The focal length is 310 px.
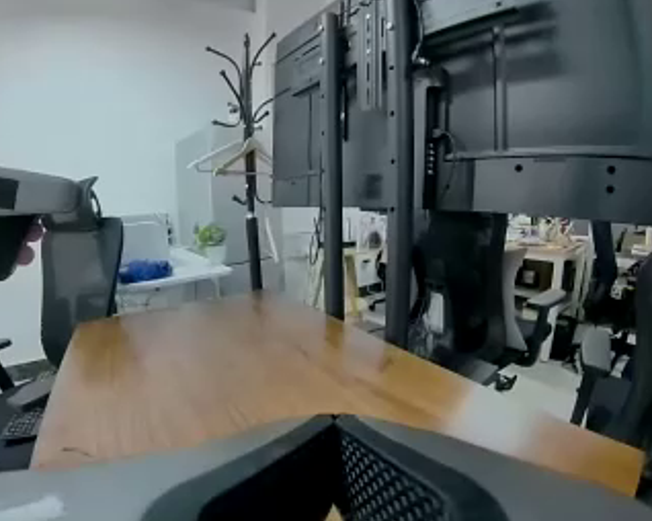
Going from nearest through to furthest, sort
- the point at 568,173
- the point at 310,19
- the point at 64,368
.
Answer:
the point at 568,173, the point at 64,368, the point at 310,19

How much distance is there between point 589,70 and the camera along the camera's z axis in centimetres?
36.3

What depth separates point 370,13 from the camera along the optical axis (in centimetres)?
60.8

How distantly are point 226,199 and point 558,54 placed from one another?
1712 millimetres

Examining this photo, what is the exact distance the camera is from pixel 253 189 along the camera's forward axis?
1268 millimetres

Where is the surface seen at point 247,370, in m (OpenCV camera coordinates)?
(-0.138, 0.188, 0.507)

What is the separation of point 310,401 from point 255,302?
538 millimetres

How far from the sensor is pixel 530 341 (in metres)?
1.07

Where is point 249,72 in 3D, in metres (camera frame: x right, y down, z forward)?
(-0.334, -0.806, 1.205)

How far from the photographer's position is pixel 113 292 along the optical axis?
864 mm

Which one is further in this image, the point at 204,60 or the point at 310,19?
the point at 204,60

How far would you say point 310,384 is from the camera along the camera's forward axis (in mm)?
459

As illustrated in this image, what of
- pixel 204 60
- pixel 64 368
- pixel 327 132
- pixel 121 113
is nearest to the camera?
pixel 64 368

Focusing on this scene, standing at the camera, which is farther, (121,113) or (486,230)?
(121,113)

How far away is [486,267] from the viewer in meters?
1.00

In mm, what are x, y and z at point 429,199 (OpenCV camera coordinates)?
(223, -132, 640)

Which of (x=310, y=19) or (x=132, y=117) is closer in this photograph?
(x=310, y=19)

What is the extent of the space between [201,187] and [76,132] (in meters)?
1.11

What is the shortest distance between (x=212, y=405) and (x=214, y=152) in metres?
1.08

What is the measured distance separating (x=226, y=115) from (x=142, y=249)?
166.1 cm

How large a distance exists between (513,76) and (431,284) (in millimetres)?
849

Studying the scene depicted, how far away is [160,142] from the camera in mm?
2150

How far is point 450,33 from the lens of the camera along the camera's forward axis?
1.621ft
